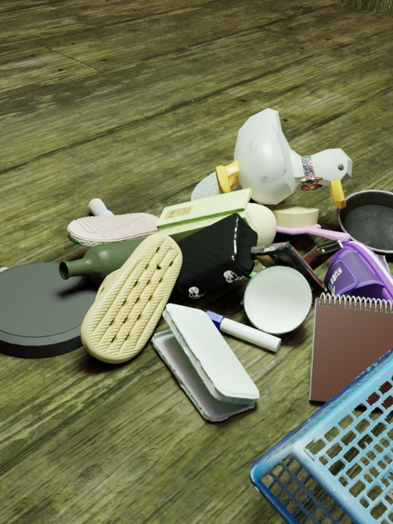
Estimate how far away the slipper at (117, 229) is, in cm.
128.3
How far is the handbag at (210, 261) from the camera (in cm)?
119.0
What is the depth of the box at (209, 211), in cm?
126.0
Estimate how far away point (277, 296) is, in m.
1.117
